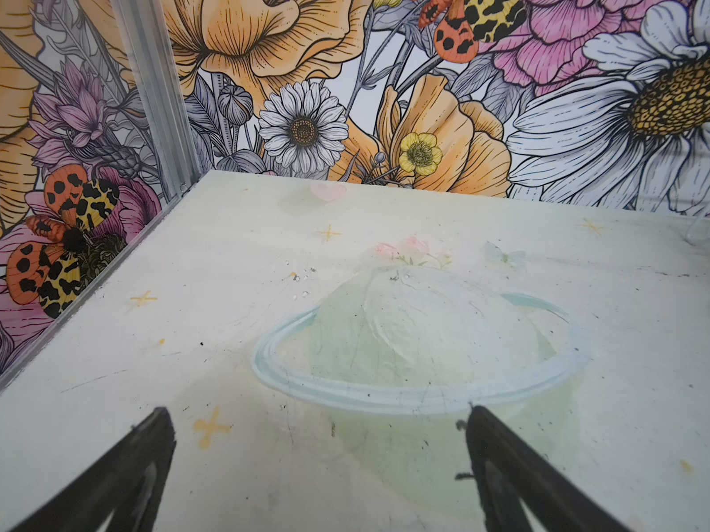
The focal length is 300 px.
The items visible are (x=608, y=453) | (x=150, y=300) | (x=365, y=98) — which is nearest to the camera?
(x=608, y=453)

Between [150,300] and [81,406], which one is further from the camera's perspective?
[150,300]

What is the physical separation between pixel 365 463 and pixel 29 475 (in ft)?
0.637

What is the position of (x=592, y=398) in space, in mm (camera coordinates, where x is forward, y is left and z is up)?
(237, -167, -88)

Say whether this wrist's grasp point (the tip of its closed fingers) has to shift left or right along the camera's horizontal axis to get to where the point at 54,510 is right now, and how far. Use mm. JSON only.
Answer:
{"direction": "left", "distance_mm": 47}

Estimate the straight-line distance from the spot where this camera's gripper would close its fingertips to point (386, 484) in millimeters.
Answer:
112

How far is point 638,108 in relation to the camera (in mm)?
390

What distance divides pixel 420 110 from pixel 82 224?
42.0 centimetres

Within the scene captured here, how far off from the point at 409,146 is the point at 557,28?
0.185m

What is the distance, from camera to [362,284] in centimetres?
29.4

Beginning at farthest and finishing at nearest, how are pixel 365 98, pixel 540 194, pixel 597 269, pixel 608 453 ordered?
pixel 540 194, pixel 365 98, pixel 597 269, pixel 608 453

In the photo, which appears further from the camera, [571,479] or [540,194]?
[540,194]

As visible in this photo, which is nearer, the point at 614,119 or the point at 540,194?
the point at 614,119

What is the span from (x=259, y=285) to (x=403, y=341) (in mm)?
138

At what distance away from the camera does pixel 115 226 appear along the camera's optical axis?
0.338 metres

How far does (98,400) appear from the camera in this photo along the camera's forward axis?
0.187 metres

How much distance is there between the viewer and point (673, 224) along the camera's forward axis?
1.403ft

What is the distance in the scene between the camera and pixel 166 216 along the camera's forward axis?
0.343 m

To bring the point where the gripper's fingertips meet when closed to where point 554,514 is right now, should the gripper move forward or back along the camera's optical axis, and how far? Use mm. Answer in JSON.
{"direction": "back", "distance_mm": 25}

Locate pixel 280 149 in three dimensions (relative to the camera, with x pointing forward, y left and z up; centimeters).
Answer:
(43.6, 11.4, 16.5)

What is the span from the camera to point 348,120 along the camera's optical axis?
0.409m

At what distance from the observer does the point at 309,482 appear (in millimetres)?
173

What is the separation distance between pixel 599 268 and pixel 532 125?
0.599 ft

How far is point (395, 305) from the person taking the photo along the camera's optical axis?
27.9 cm

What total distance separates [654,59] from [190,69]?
54.8 cm

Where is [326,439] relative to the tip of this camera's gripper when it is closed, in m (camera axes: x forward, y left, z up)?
(0.096, 0.007, -0.054)

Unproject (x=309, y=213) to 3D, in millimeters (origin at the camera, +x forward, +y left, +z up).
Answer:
(375, 61, 63)
